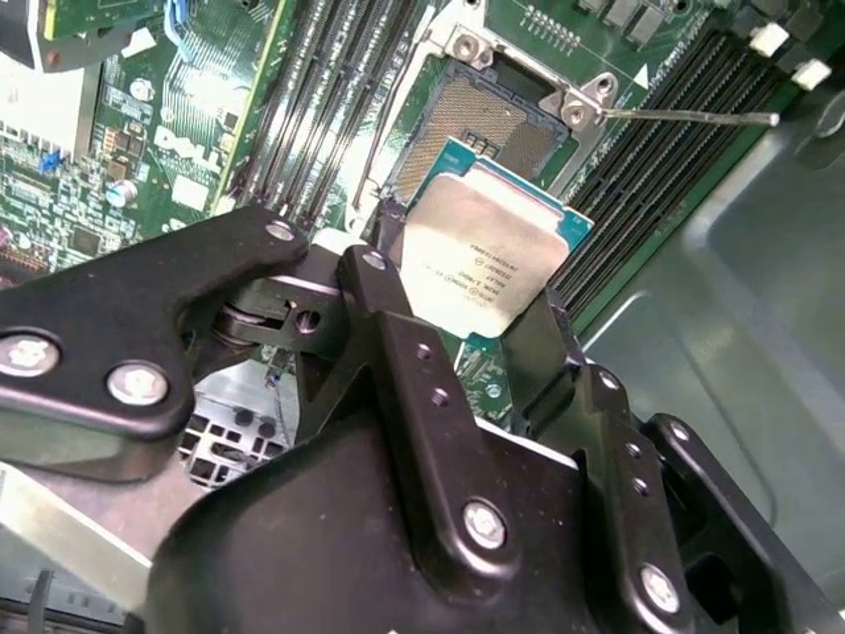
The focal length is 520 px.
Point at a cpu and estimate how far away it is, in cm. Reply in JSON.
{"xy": [491, 245], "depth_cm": 13.9}
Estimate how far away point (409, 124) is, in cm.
19.6
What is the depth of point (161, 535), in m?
0.060
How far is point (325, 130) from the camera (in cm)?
19.7
